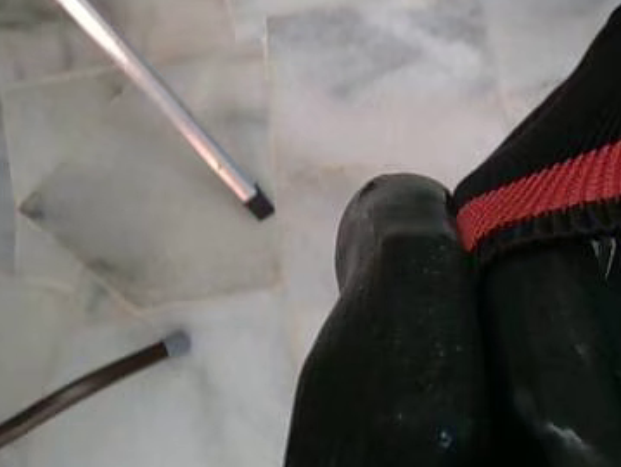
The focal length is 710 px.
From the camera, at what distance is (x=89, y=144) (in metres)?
0.87

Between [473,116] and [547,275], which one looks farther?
[473,116]

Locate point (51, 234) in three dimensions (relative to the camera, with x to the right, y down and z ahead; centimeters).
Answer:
(-29.7, -0.1, 86.3)

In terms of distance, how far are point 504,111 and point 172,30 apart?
41.8 centimetres

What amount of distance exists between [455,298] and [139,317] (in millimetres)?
782

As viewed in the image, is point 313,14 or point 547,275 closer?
point 547,275

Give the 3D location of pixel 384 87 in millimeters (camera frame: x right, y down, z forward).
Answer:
(85, -168, 793)

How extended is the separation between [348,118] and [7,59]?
17.60 inches

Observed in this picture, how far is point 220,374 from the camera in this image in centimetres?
78.4

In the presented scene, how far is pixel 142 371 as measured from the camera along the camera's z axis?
804 mm

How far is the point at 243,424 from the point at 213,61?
1.365 feet

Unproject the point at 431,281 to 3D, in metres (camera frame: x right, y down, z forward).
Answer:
(0.011, 0.004, 0.063)

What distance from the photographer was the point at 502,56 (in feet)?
2.52

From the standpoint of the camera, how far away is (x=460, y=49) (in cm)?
78.0

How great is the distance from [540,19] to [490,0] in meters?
0.06

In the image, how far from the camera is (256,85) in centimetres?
83.0

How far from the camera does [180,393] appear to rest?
79.0 centimetres

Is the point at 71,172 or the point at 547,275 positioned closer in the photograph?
the point at 547,275

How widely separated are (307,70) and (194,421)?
40.6 centimetres

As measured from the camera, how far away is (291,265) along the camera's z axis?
0.78 m

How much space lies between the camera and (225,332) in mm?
788
